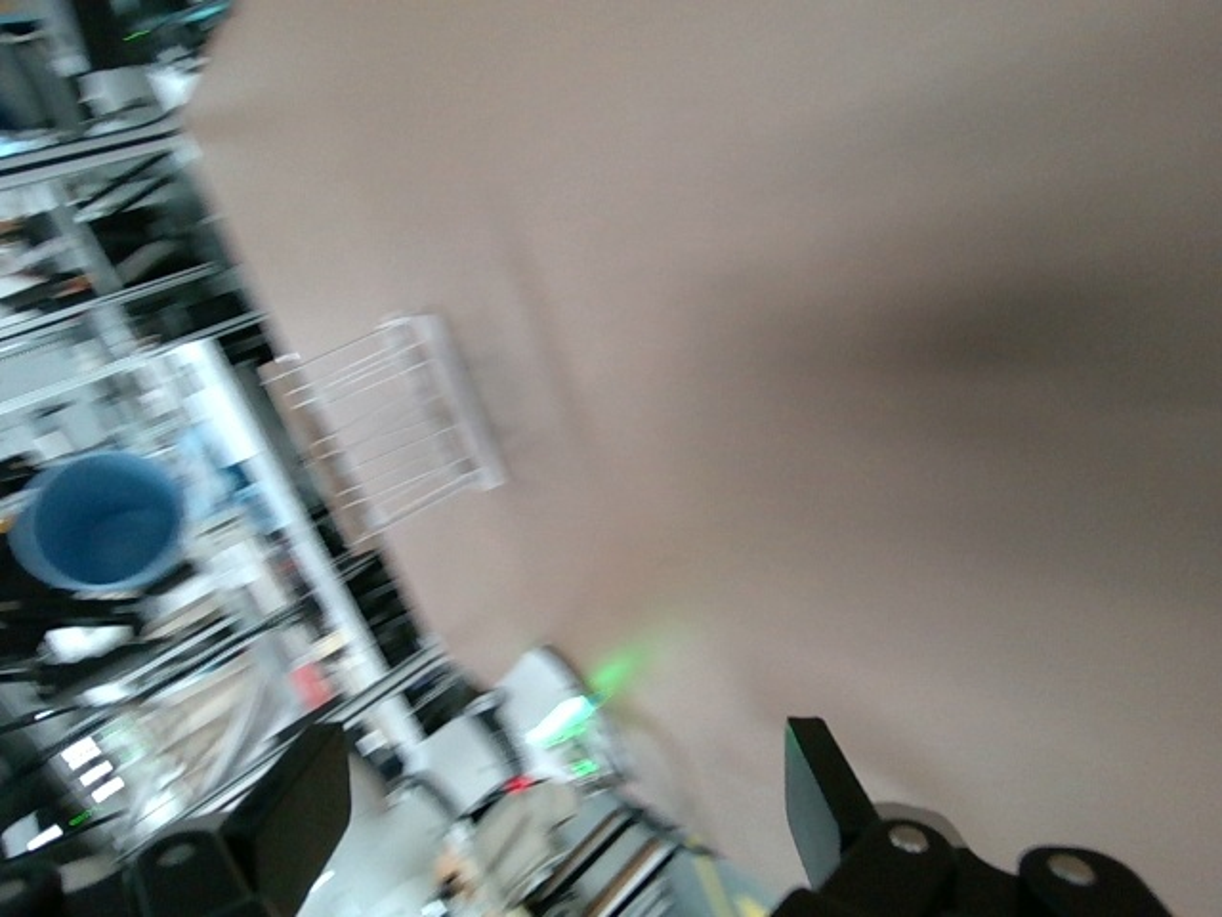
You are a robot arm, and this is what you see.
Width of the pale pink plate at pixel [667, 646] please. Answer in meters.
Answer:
I can't tell, because I don't see any pale pink plate.
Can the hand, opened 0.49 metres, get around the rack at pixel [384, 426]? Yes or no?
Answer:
Yes.
